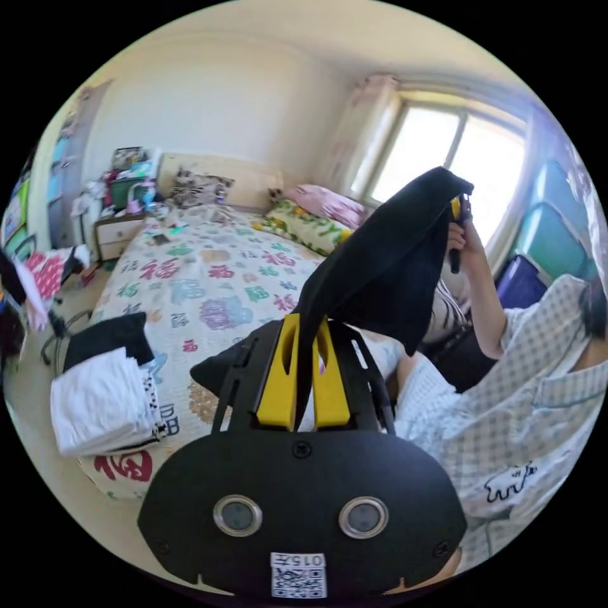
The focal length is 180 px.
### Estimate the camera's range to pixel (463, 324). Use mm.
The distance between the lens and pixel (463, 324) is 674 mm.

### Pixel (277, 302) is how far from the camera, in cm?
Pixel (277, 302) sits 70.1 cm from the camera.

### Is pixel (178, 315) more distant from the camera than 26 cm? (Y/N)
Y

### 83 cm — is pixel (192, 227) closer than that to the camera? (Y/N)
N

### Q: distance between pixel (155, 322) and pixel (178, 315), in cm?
The 3D distance between pixel (155, 322) and pixel (178, 315) comes to 8.1 cm.

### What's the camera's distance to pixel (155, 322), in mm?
From where the picture was taken, pixel (155, 322) is about 431 mm away.

